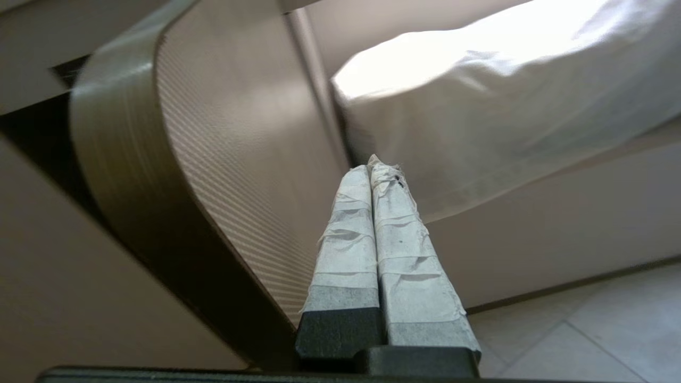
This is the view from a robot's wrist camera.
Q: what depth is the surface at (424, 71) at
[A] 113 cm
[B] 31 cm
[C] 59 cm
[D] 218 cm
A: C
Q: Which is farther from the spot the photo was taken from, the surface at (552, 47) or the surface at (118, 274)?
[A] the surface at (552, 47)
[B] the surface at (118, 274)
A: B
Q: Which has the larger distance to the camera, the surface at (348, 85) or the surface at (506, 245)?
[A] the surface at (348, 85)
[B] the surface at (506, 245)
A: B
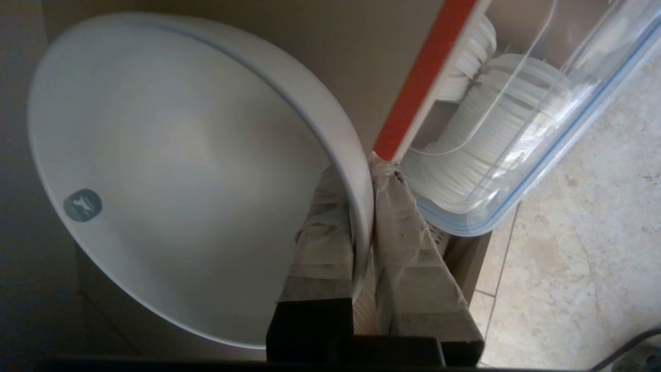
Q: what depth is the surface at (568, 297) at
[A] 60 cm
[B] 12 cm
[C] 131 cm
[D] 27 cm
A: A
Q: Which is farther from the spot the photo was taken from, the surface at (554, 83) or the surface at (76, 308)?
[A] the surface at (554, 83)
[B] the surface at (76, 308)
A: B
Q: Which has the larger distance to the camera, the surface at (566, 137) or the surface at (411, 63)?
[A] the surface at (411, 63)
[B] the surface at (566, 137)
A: B
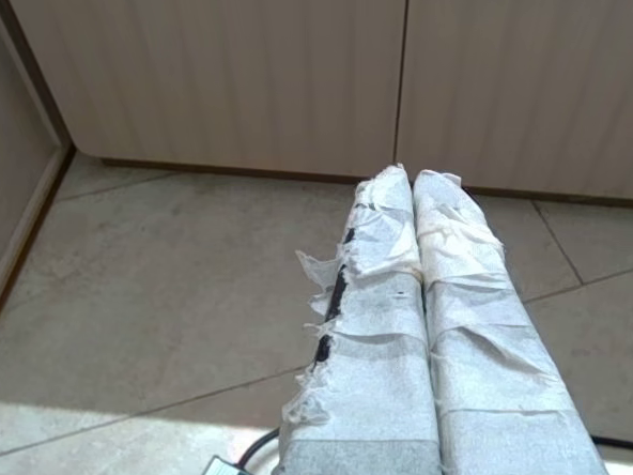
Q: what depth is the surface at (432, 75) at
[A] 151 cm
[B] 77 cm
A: B
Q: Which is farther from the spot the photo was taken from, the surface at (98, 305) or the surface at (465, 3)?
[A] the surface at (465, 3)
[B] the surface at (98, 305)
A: B
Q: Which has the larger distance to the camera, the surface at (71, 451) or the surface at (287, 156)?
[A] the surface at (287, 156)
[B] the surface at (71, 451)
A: A
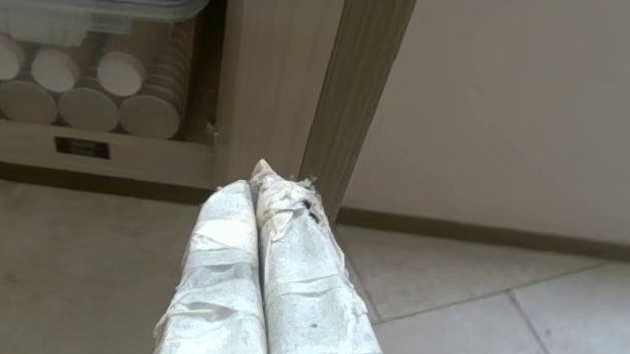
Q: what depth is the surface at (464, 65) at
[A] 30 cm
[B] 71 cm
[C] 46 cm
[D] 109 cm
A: B
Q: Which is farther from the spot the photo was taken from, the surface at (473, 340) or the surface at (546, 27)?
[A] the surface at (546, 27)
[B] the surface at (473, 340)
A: B
